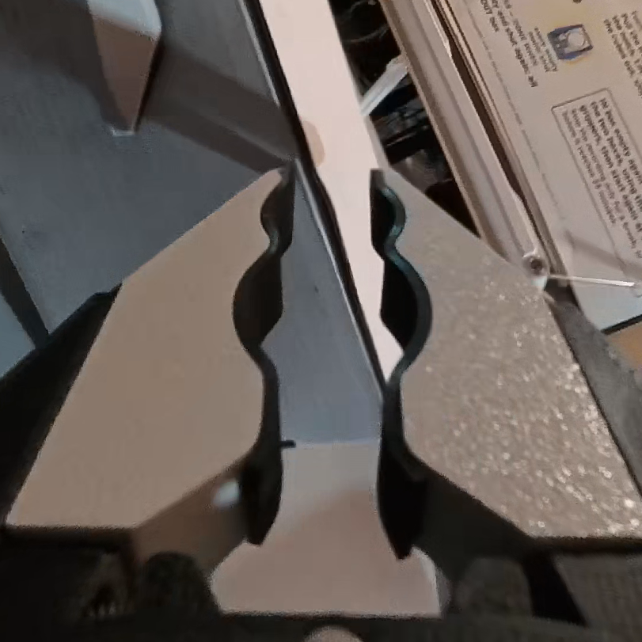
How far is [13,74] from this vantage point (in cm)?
16.2

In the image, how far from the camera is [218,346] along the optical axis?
0.285 feet

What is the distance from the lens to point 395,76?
1.455ft

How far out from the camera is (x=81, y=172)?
171mm

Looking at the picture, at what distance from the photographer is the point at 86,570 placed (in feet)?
0.213

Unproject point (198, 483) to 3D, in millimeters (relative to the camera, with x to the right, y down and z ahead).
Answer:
(-13, 16, 71)

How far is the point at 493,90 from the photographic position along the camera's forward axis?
1.231 ft

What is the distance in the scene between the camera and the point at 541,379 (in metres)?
0.082

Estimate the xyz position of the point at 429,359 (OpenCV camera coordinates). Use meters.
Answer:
(0.014, 0.004, 0.085)

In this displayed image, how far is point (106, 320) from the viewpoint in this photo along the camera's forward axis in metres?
0.091

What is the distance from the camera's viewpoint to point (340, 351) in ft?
0.567
